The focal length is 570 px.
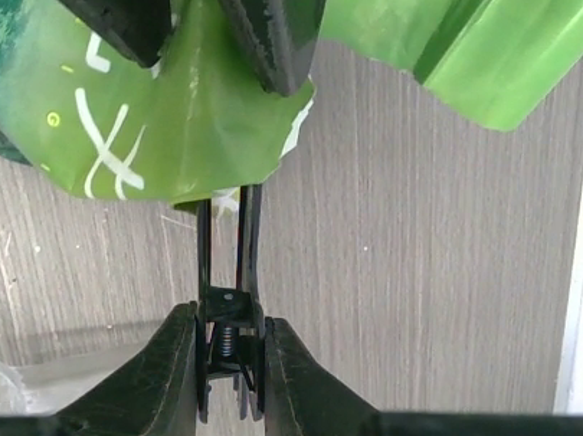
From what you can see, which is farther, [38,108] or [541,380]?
[541,380]

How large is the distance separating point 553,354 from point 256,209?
17.28 inches

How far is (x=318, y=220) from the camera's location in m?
0.363

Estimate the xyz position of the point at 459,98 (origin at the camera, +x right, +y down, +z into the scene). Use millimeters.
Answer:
(36, -26, 127)

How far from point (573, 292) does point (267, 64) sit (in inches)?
17.82

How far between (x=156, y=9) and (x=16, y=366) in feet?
0.845

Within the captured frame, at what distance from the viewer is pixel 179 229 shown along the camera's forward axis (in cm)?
32.6

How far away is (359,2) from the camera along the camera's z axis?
5.24 inches

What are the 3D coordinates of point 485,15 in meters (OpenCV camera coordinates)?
(0.038, -0.040, 0.117)

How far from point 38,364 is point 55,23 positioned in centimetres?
23.0

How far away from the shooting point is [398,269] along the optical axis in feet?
1.308

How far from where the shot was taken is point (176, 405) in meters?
0.083

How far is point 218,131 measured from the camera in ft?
0.388

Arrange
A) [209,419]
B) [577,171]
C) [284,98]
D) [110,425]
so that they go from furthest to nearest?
[577,171] → [209,419] → [284,98] → [110,425]

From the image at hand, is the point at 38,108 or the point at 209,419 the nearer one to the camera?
the point at 38,108

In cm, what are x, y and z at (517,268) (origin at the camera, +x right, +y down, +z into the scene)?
(17.3, 3.9, 44.6)

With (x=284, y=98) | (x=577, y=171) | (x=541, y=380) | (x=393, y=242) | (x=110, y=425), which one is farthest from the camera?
(x=541, y=380)

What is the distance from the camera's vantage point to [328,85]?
13.59 inches

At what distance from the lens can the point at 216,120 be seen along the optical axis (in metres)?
0.118

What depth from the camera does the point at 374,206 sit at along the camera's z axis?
14.90 inches

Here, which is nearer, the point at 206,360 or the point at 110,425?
the point at 110,425

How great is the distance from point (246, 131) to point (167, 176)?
20 mm

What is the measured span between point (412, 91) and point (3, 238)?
259 millimetres
